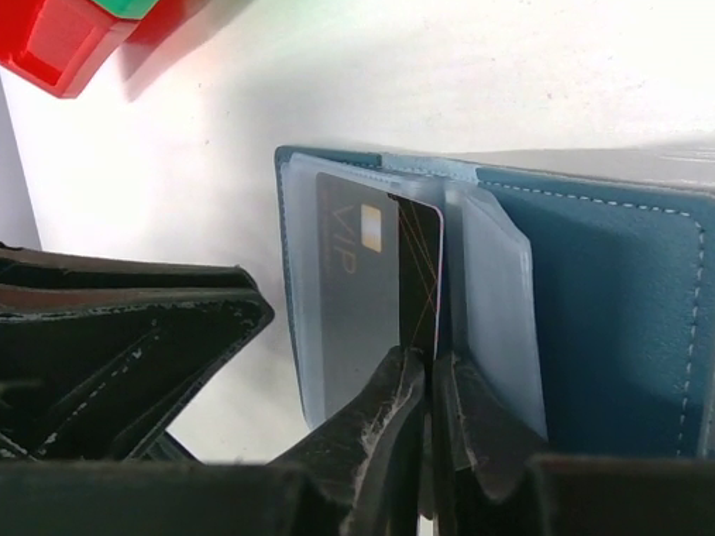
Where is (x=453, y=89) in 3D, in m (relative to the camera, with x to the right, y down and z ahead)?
(0.023, -0.042, 0.142)

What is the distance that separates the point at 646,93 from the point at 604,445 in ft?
0.222

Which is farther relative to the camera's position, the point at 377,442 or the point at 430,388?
the point at 430,388

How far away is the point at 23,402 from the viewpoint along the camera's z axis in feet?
0.613

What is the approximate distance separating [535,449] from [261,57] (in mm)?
171

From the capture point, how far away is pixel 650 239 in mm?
100

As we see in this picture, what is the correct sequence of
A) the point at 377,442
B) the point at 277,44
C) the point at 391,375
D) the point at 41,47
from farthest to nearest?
the point at 41,47, the point at 277,44, the point at 391,375, the point at 377,442

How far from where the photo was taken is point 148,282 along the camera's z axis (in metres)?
0.213

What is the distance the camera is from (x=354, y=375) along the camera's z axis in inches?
6.96

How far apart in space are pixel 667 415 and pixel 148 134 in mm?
285

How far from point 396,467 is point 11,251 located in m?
0.171

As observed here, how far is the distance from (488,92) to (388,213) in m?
0.037

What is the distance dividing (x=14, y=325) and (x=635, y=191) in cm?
16.6

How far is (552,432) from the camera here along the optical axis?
12.6 centimetres

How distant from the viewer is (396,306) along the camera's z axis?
0.152 metres

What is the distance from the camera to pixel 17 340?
7.17 inches

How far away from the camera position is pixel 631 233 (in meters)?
0.103

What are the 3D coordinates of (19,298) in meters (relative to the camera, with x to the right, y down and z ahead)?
(-0.092, 0.009, 0.181)

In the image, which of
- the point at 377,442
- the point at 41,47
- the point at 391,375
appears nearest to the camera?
the point at 377,442

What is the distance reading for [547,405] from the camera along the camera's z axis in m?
0.125

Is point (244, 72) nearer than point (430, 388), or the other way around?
point (430, 388)

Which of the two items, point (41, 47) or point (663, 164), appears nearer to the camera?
point (663, 164)

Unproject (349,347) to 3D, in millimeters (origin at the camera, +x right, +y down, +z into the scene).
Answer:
(-2, 23, 177)
